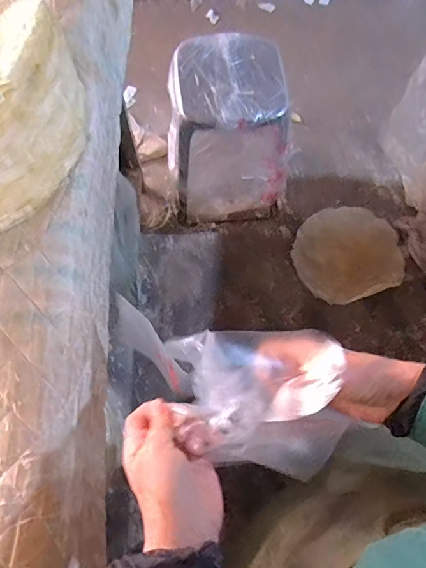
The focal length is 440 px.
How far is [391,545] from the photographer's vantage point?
0.205 metres

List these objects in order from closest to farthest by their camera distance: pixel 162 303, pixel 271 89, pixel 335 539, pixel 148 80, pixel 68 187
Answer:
pixel 335 539
pixel 68 187
pixel 271 89
pixel 162 303
pixel 148 80

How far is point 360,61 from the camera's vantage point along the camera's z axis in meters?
2.138

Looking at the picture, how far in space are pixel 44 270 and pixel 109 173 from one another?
0.691 feet

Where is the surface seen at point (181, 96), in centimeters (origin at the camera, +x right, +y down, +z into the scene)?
(-7.9, -46.9, 109.7)

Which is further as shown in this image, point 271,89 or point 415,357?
point 415,357

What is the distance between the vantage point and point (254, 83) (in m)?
1.118

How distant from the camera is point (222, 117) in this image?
107.5 cm

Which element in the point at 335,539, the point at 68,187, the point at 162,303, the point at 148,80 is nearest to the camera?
the point at 335,539

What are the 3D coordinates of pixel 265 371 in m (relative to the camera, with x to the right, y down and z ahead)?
(0.048, 0.079, 0.396)

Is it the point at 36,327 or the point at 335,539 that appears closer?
the point at 335,539

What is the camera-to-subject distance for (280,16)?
185.8 centimetres

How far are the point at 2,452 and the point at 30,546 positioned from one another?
97 millimetres

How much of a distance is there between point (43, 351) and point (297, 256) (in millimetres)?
1113

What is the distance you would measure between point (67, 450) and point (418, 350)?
49.37 inches

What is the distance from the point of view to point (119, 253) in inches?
39.78

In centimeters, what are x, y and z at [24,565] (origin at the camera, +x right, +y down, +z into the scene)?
(-18.7, 27.9, 43.5)

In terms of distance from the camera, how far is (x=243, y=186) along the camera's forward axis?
4.242 feet

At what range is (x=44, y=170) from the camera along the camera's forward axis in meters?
0.546

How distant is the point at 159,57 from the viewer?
68.50 inches

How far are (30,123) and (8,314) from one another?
0.220 m

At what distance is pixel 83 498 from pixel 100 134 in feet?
1.619

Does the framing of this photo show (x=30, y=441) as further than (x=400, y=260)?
No
